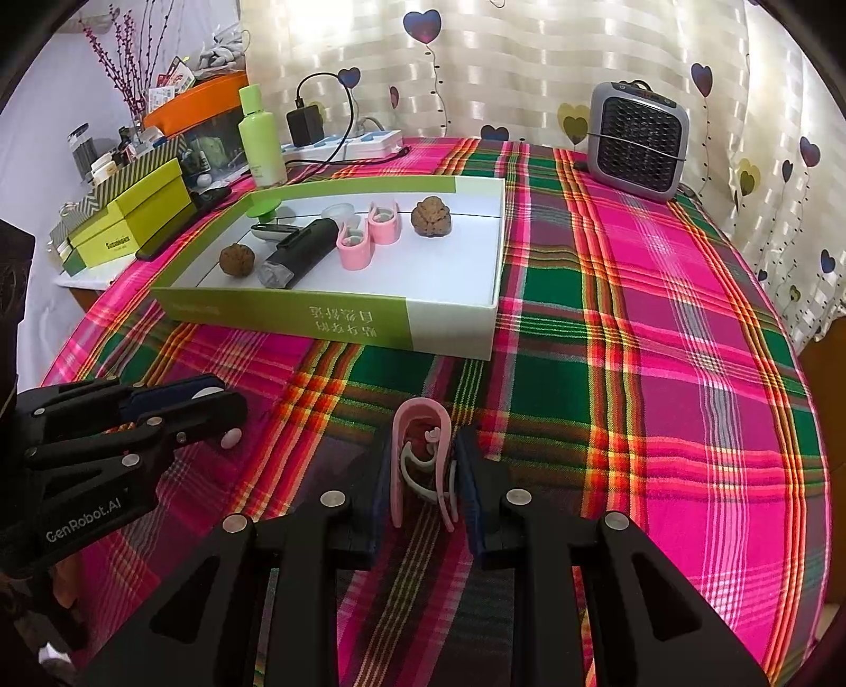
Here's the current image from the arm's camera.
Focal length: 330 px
**Question:** To set a sponge in the opposite half of the image from the part of the plaid cloth at (641,382), should the robot put it in the right or left half?
**Answer:** left

**Question:** Poking the plaid cloth at (641,382) so it moves toward the image's vertical centre line: left or right side?
**Answer:** right

**Question:** Is the claim 'the power strip is nearer the camera than the pink clip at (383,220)' true?
**Answer:** no

